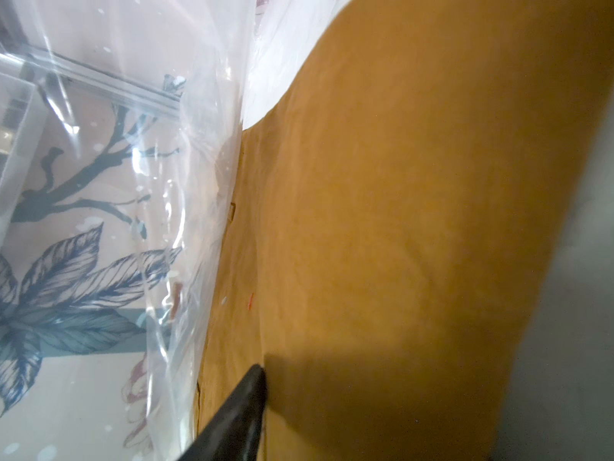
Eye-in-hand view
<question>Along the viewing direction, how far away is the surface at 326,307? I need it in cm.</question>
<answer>Its depth is about 6.9 cm.</answer>
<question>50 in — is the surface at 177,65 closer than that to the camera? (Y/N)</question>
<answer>Y.</answer>
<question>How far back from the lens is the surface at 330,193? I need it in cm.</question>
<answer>Close to 7.0 cm.</answer>
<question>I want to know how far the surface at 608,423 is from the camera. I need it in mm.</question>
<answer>Its depth is about 51 mm.</answer>
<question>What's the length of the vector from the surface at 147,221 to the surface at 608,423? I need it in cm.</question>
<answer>Roughly 74.1 cm.</answer>
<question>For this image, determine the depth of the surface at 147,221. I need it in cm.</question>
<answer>It's 64.5 cm away.</answer>
